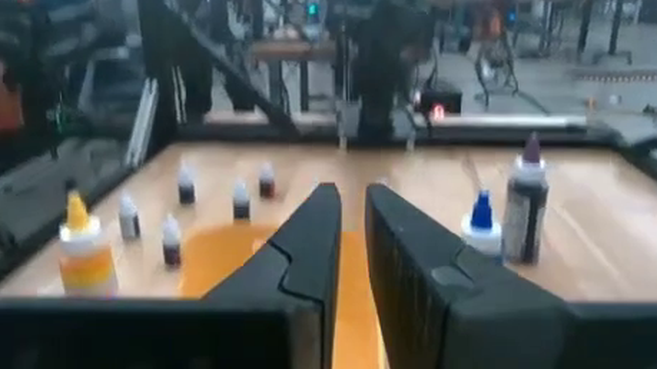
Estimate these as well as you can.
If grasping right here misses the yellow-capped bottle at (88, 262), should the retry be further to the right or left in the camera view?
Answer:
Left
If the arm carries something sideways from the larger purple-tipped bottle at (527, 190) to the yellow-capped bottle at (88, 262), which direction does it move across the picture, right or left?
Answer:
Left
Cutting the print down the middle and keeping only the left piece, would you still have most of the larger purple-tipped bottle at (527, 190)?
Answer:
No
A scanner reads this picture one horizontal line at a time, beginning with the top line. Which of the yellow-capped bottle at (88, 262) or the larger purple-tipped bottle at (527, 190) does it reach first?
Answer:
The larger purple-tipped bottle
